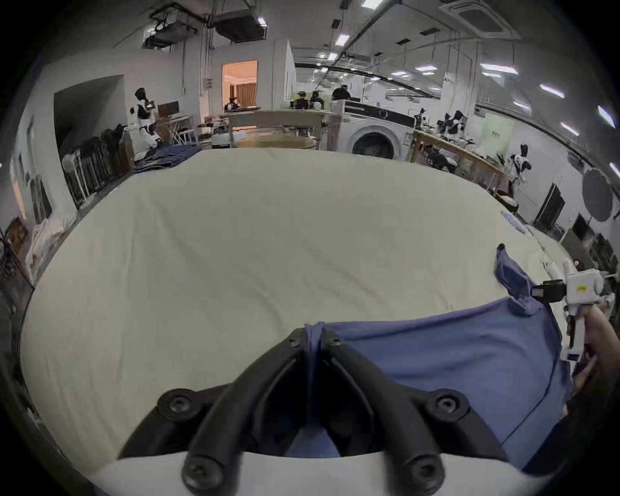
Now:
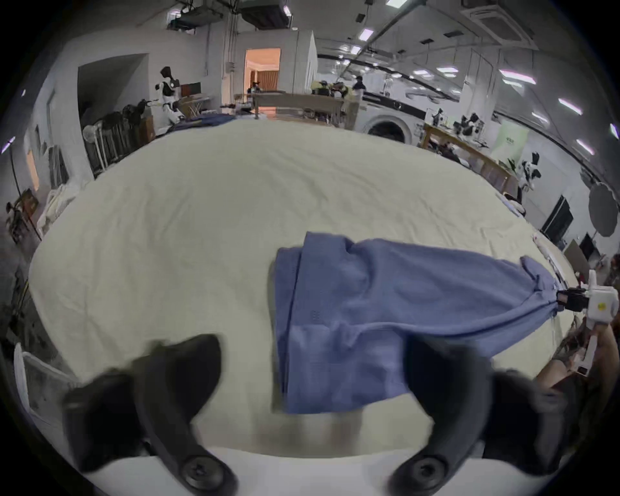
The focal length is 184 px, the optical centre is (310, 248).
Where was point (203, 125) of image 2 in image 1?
[162, 166]
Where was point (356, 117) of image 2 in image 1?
[339, 130]
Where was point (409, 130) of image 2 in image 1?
[397, 140]
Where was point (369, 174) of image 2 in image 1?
[367, 256]
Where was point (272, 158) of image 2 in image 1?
[223, 247]
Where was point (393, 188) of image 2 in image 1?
[403, 281]
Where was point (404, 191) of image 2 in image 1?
[417, 282]
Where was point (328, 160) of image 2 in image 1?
[306, 237]
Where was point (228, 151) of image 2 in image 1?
[171, 228]
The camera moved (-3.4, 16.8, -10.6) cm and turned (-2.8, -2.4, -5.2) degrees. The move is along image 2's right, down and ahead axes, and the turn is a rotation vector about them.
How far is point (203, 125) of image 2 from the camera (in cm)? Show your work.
Match in image 1: (162, 166)
Lens distortion: too large to triangulate
Depth by eye ≈ 62.0 cm
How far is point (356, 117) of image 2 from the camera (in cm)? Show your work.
Match in image 1: (339, 130)
Lens distortion: too large to triangulate
Depth by eye ≈ 117.4 cm
